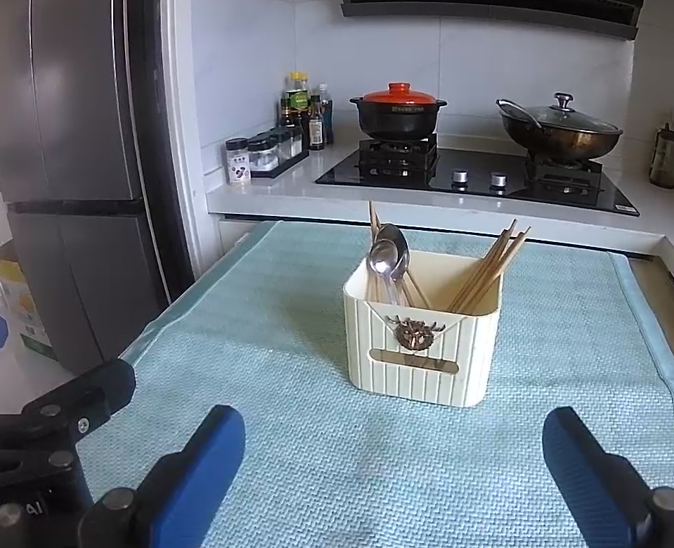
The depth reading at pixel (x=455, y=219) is 83.1 centimeters.
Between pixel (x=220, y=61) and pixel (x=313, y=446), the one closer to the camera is pixel (x=313, y=446).
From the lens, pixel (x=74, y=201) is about 111.3 centimeters away.
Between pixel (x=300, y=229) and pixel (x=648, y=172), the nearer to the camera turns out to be pixel (x=300, y=229).
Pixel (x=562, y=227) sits 76.2 centimeters from the camera.
